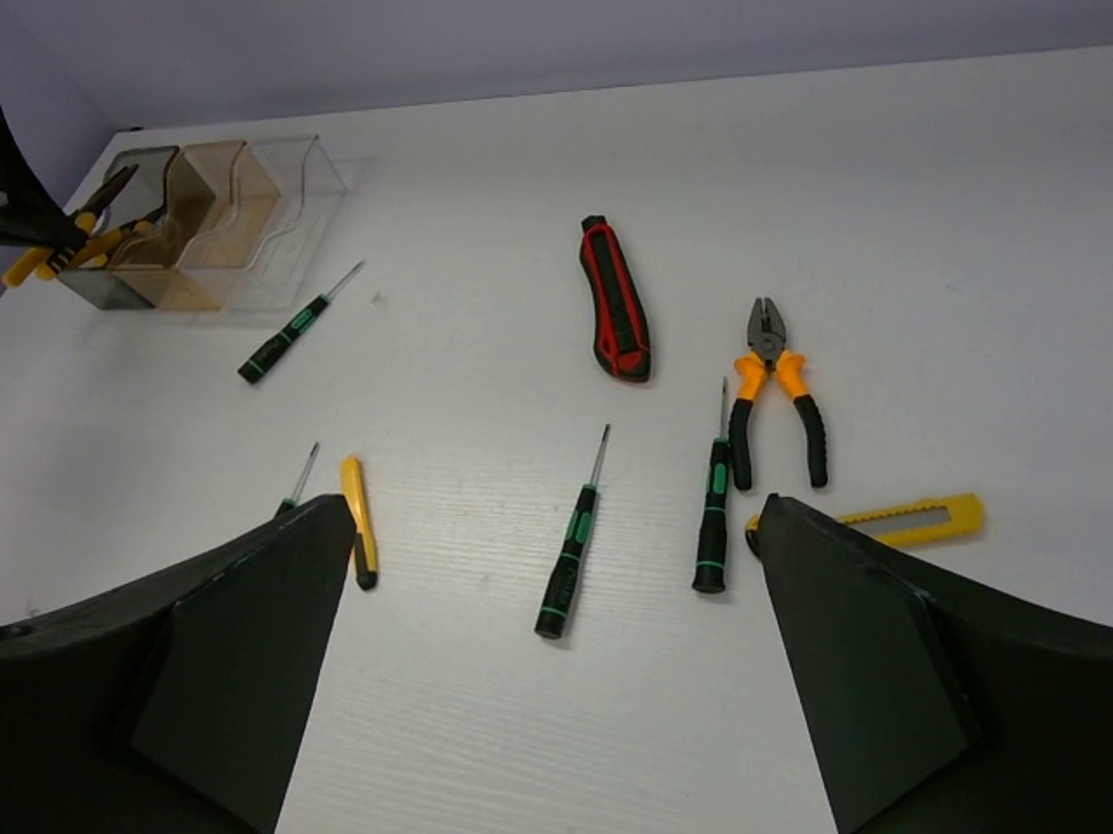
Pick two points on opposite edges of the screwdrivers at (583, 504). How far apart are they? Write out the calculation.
Actual size: about 14.6 cm
Edge pixels: (547, 638), (606, 424)
Apparent size = sqrt((606 - 547)^2 + (638 - 424)^2) = 222 px
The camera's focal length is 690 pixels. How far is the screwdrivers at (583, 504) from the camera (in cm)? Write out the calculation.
Depth = focal length * actual size / apparent size = 690 * 14.6 / 222 = 45.4 cm
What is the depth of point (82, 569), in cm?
51.8
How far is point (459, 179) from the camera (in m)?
0.63
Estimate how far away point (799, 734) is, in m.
0.35
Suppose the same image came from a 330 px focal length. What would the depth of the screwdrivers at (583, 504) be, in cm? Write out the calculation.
Depth = focal length * actual size / apparent size = 330 * 14.6 / 222 = 21.7 cm
